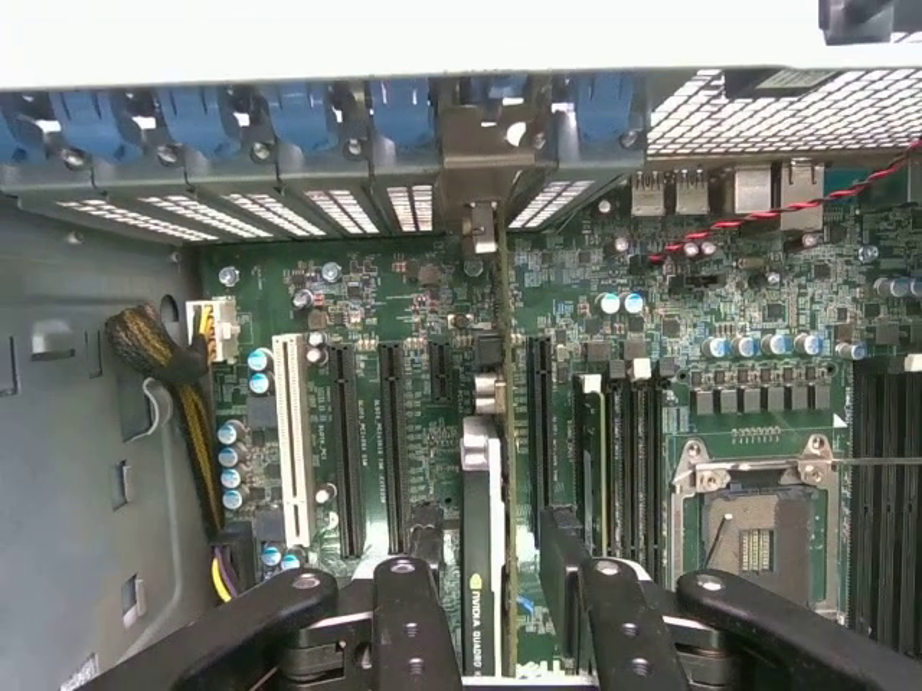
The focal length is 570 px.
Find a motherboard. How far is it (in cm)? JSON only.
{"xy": [673, 377], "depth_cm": 24.2}
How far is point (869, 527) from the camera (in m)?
0.25
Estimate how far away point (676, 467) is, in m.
0.24
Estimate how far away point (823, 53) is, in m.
0.09
